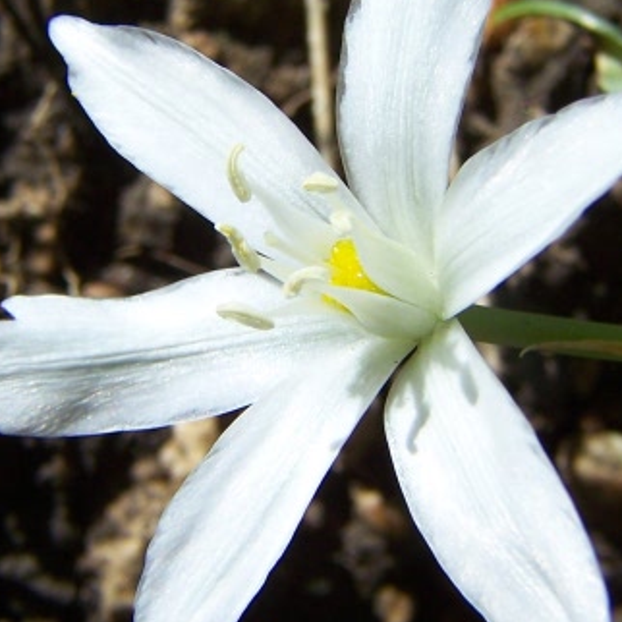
Tell me the actual length of the flower center at (329, 257). Measure in centimetres. -> Around 1.1cm.
How far apart are the white petal at (416, 16) and the flower center at (329, 257) in real space, point to point in centimetres? -> Around 1.2cm.
